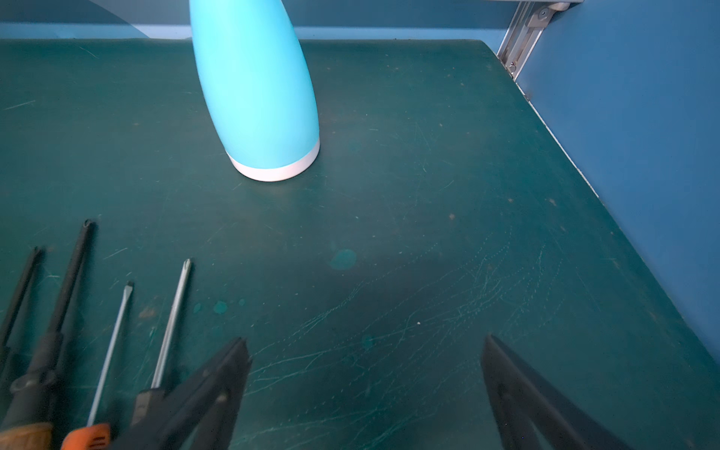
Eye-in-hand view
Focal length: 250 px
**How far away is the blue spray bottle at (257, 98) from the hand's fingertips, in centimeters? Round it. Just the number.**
16

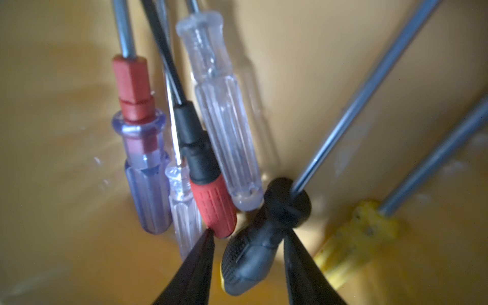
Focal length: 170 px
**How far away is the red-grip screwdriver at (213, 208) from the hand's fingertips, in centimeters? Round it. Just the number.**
3

